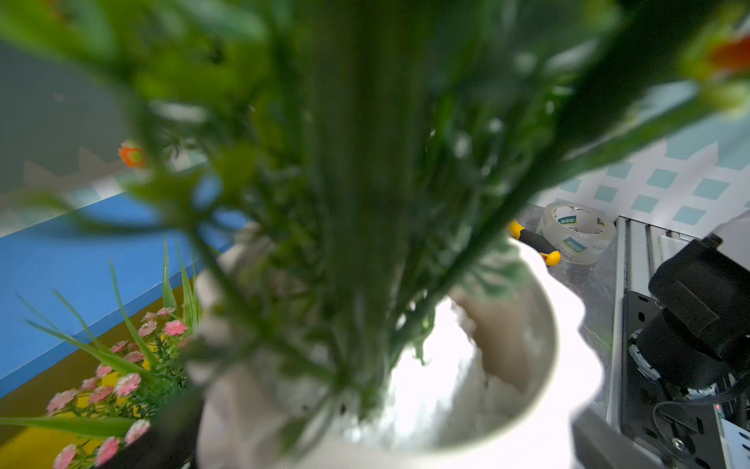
Aligning the fingers with the white ribbed pot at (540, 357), as seen in the wrist camera, takes a vertical move of three centimetres up.
In the gripper's forward direction, the gap from the tips to the yellow-and-black tool handle measures twenty-nine centimetres.
To bring the tool in line with the end pink plant at (175, 328), nudge it left.
